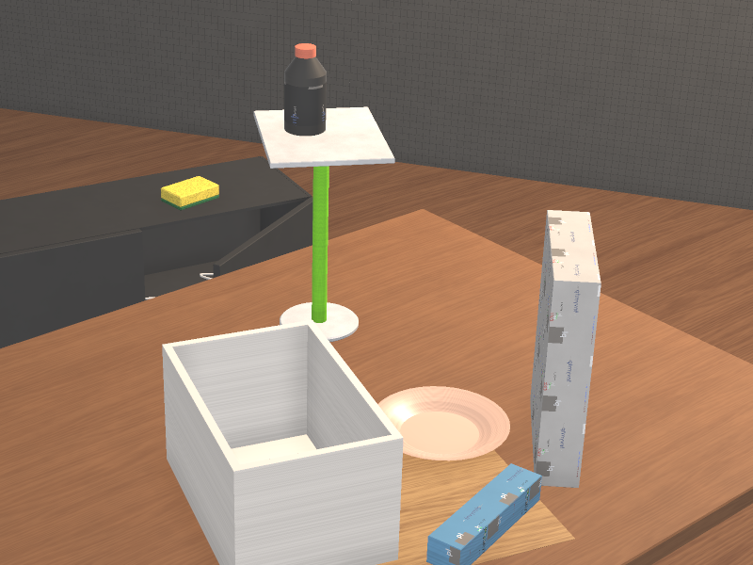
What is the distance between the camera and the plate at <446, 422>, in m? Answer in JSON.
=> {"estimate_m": 2.00}
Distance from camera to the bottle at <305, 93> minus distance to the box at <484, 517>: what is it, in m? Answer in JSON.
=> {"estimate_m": 0.33}
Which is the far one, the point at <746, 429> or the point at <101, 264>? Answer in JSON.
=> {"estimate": "point at <101, 264>"}
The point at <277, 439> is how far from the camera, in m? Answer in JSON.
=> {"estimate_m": 1.95}
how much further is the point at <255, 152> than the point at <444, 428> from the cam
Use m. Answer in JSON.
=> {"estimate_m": 2.69}
